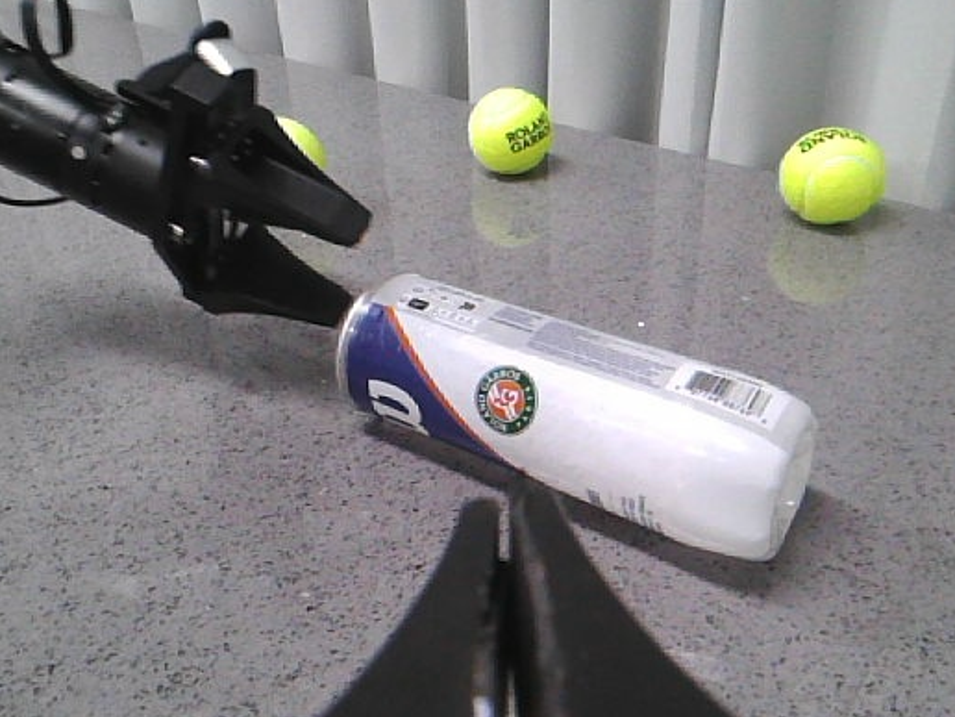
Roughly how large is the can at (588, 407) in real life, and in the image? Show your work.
Real span ≈ 21.5 cm
Edge pixels: (348, 312), (802, 493)
Apparent span = √((802 − 348)² + (493 − 312)²) = 489 px
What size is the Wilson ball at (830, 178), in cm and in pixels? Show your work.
Real span ≈ 6.4 cm
Edge pixels: (830, 128), (830, 223)
Apparent span = 223 − 128 = 95 px
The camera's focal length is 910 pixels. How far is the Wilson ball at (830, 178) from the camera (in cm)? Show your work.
Distance from the camera = focal length × real span / apparent span = 910 × 6.4 / 95 = 61.3 cm
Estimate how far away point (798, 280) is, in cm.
57.9
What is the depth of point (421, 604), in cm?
8.6
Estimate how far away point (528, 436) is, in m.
0.385
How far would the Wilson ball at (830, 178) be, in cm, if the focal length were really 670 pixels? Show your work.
Distance from the camera = focal length × real span / apparent span = 670 × 6.4 / 95 = 45.1 cm
